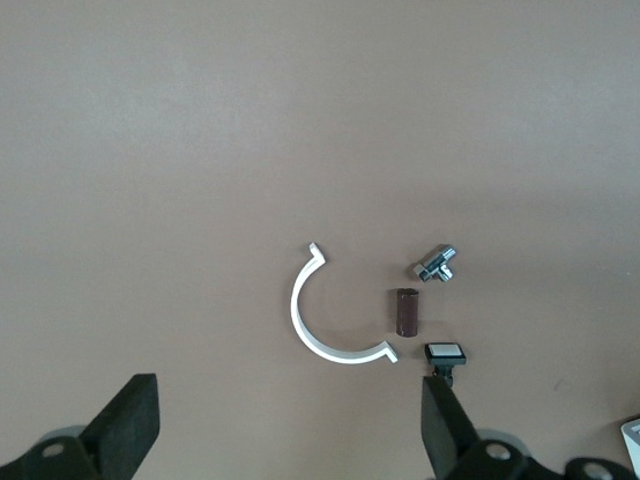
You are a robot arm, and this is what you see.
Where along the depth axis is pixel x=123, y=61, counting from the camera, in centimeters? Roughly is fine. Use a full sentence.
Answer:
From where the picture was taken, pixel x=123, y=61 is about 57 centimeters away.
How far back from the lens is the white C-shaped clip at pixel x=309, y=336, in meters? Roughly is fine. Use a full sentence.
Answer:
The white C-shaped clip at pixel x=309, y=336 lies at roughly 0.63 meters from the camera.
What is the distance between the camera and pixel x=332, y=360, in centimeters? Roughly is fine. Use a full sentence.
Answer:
The distance between the lens and pixel x=332, y=360 is 63 centimeters.
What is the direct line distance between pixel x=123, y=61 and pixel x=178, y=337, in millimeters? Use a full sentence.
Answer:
distance from pixel x=123, y=61 to pixel x=178, y=337 is roughly 378 millimeters
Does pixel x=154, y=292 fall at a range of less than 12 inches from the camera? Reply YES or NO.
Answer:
NO
